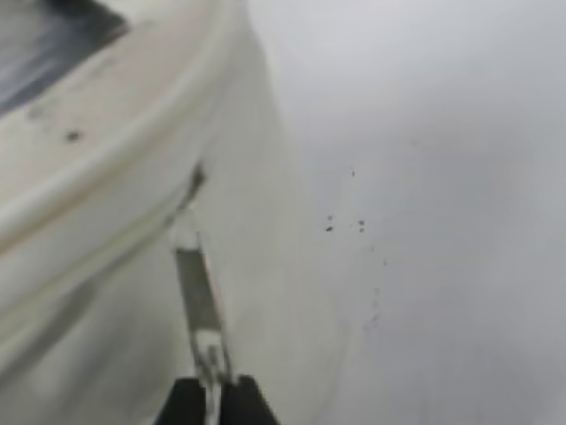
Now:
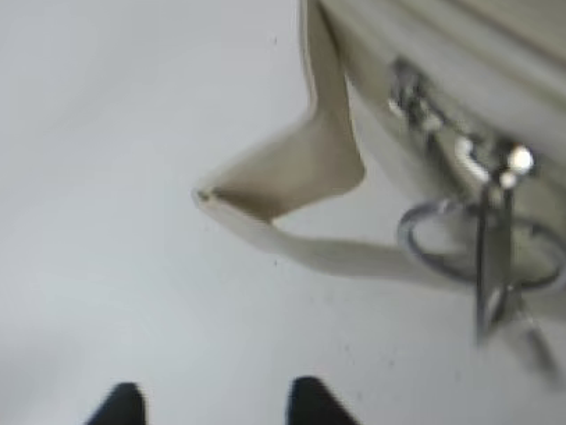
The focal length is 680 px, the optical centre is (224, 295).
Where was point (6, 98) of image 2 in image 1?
out of view
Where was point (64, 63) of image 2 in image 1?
out of view
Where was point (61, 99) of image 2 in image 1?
out of view
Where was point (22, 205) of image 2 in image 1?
out of view
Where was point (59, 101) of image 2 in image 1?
out of view
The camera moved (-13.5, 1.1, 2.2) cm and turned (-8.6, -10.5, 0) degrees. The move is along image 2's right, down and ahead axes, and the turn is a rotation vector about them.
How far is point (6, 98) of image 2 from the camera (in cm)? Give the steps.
In image 1: out of view, so can't triangulate
Estimated depth ≈ 30.0 cm
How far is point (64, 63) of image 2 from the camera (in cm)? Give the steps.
In image 1: out of view, so can't triangulate
Estimated depth ≈ 29.1 cm
